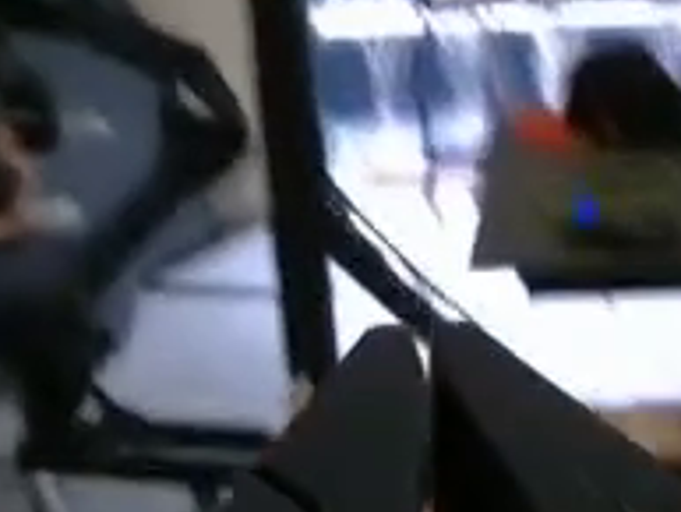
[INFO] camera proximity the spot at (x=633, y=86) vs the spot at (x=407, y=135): the spot at (x=633, y=86)
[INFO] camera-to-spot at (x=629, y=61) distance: 152 centimeters
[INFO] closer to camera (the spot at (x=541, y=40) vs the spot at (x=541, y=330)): the spot at (x=541, y=330)
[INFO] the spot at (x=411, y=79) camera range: 359 centimeters
